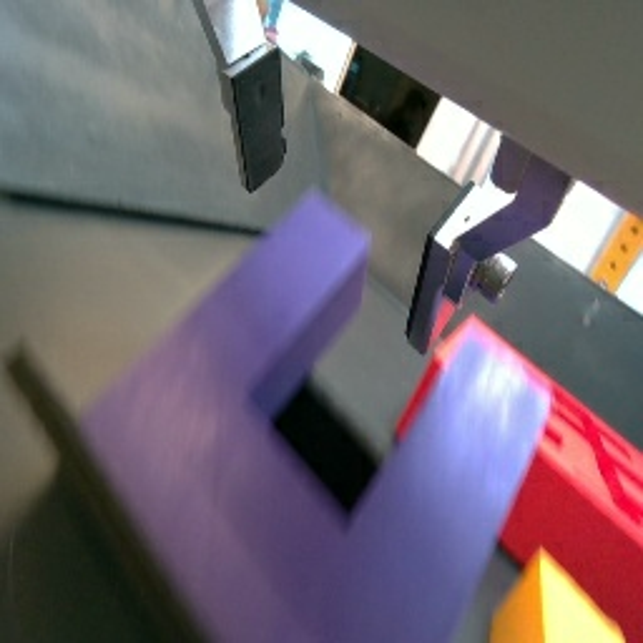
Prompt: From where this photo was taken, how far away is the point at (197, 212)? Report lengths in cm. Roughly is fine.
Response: 35 cm

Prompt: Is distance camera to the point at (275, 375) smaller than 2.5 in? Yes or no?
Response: no

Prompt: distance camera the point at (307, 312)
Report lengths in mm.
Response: 126 mm

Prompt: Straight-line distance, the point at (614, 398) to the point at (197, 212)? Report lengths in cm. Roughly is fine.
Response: 49 cm

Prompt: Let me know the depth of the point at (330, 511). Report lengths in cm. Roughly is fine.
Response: 10 cm

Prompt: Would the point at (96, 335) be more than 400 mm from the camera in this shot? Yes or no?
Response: no

